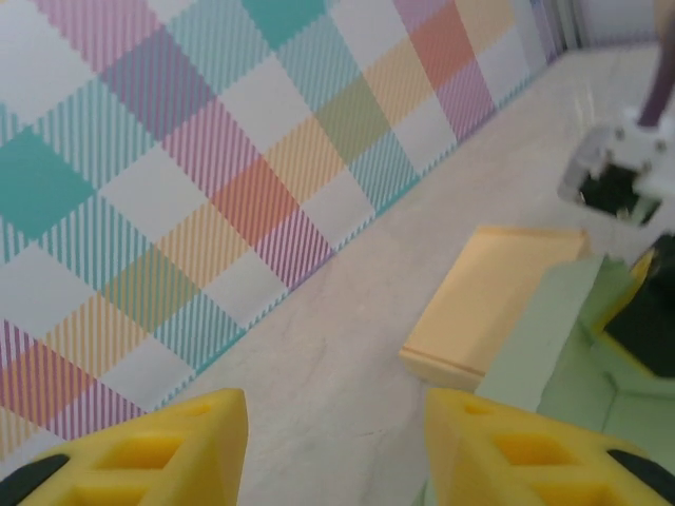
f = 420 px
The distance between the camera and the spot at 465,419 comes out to 7.4cm.
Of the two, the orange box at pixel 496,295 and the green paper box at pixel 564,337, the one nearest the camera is the green paper box.
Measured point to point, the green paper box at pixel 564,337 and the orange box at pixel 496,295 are 14.0cm apart.
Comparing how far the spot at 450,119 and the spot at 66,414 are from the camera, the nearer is the spot at 66,414.
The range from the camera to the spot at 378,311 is 46.0cm.
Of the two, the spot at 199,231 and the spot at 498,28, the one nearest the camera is the spot at 199,231.
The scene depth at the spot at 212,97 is 48.7cm.
